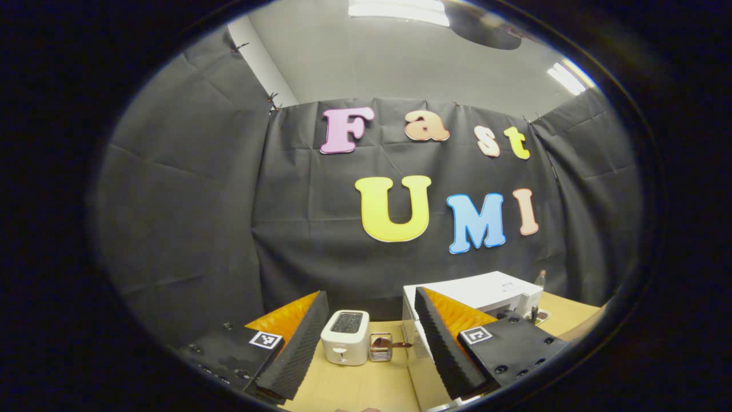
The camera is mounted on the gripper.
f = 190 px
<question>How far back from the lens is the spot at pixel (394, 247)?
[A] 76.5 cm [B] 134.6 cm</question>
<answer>A</answer>
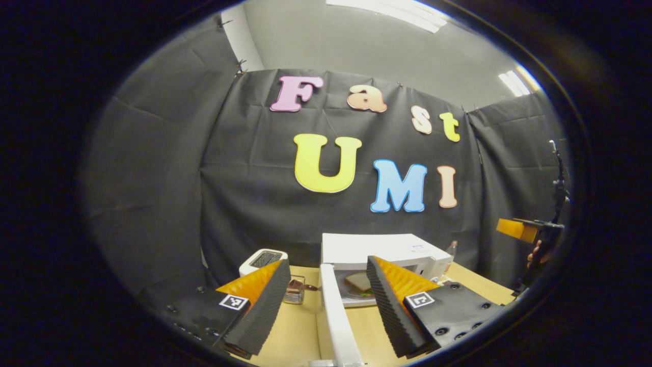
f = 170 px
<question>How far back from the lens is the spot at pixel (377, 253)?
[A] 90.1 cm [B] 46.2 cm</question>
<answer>B</answer>
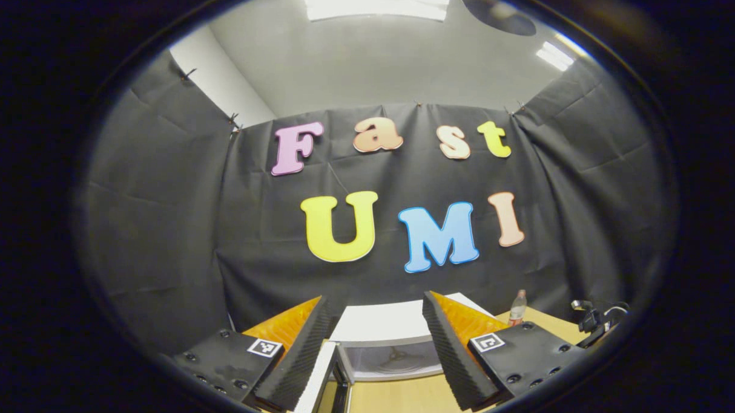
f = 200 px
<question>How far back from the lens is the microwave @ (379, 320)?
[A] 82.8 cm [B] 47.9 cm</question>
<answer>B</answer>
